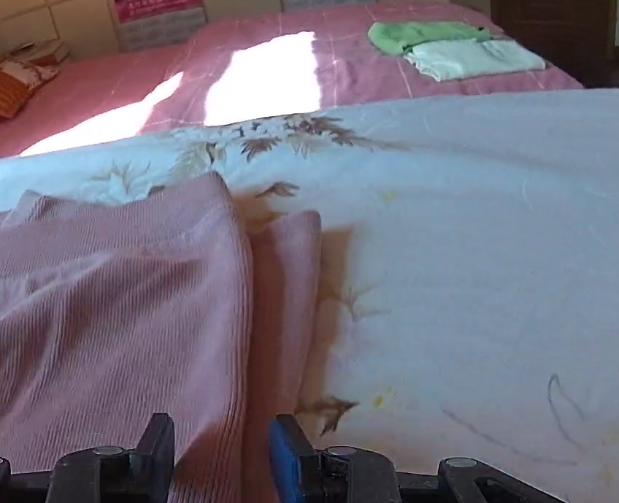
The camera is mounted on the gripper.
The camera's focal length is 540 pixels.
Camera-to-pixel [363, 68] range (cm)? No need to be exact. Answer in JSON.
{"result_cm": 117}
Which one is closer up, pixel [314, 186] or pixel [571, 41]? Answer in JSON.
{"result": "pixel [314, 186]"}
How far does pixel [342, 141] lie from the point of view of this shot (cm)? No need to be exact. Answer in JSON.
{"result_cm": 33}
